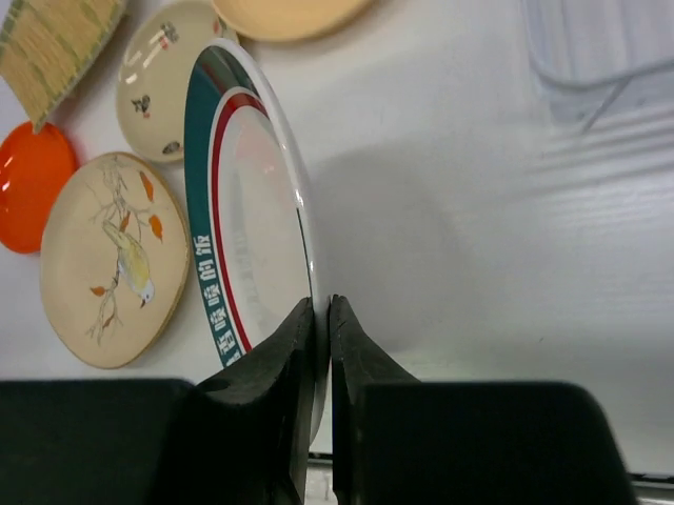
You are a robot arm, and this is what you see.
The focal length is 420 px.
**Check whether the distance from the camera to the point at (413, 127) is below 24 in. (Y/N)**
Y

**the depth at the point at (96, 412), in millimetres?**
33 mm from the camera.

